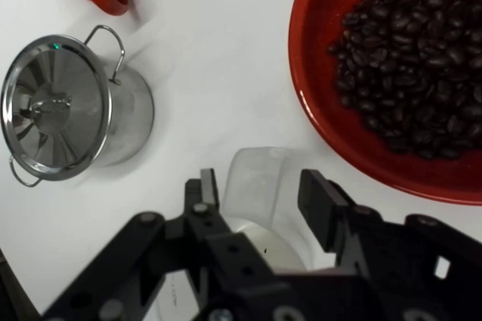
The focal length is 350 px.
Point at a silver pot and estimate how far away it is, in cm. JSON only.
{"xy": [77, 113], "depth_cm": 23.0}
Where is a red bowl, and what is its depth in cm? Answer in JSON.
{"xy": [443, 180], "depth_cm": 17.2}
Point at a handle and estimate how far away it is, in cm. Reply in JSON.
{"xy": [100, 26], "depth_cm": 29.8}
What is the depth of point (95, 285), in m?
0.088
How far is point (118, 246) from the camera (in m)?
0.104
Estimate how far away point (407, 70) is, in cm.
19.5
